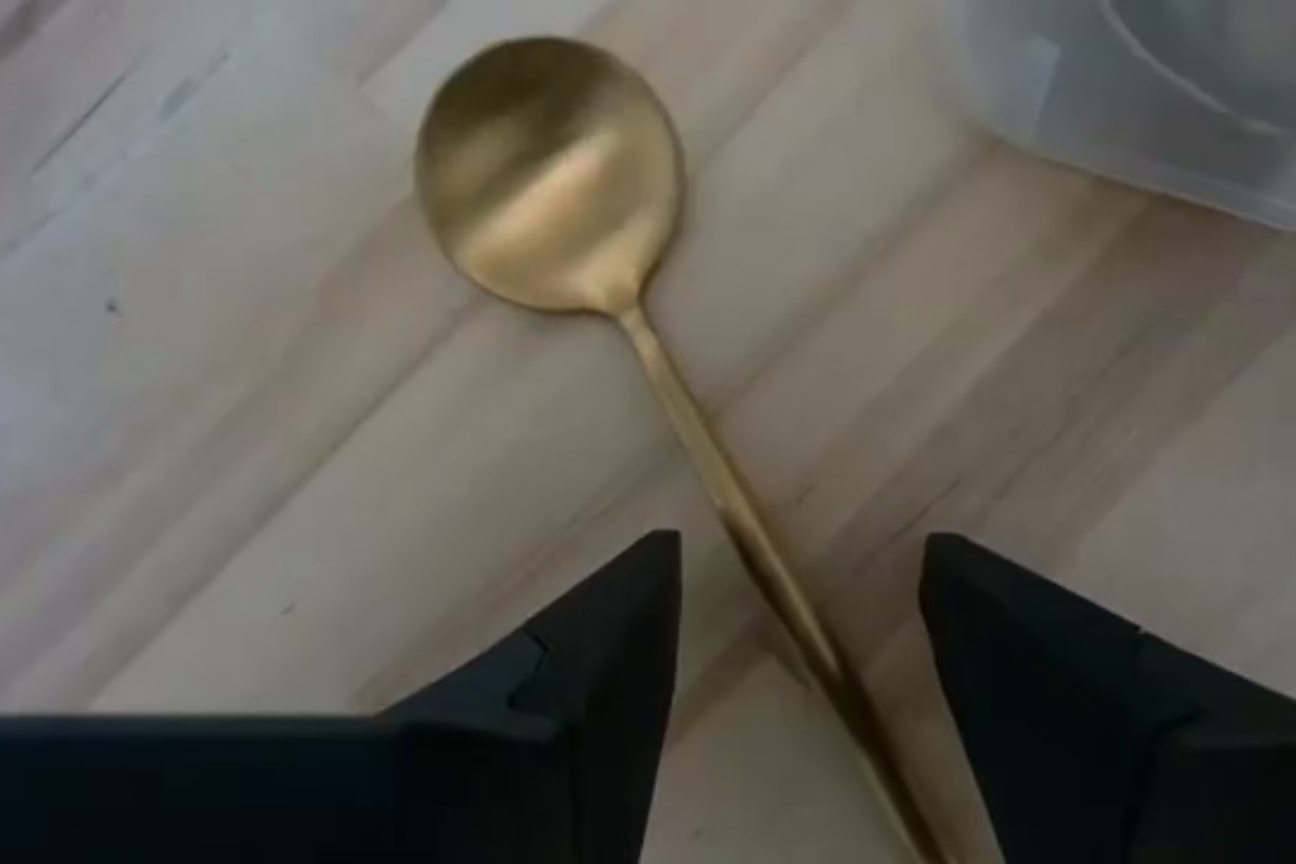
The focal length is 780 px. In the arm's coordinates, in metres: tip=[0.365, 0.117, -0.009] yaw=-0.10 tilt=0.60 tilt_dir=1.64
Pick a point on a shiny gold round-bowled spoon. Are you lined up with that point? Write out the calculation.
Shiny gold round-bowled spoon: at (555, 176)
Where the gripper would land, going straight down: (816, 574)
Offset right in the picture ≈ -0.036 m
Offset up in the picture ≈ 0.057 m
Picture right, in the arm's axes = (cos(yaw), sin(yaw)) = (cos(-0.10), sin(-0.10)) = (0.995, -0.100)
Picture up, in the arm's axes = (-sin(yaw), cos(yaw)) = (0.100, 0.995)
Move = offset right × picture right + offset up × picture up = -0.036 × (0.995, -0.100) + 0.057 × (0.100, 0.995) = (-0.030, 0.060) m
Goal = tip + move = (0.365, 0.117) + (-0.030, 0.060) = (0.335, 0.177) m
Distance to move = √((-0.030)² + 0.060²) = 0.067 m
Lined up (within 0.02 m)? 0.067 ≥ 0.02, so no
